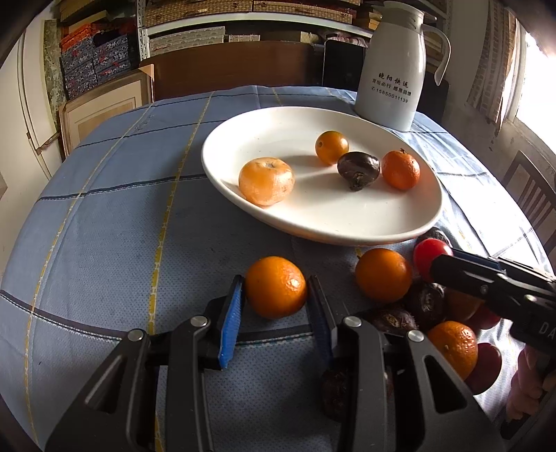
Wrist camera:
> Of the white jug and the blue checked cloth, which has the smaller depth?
the blue checked cloth
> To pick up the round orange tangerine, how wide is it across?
32 mm
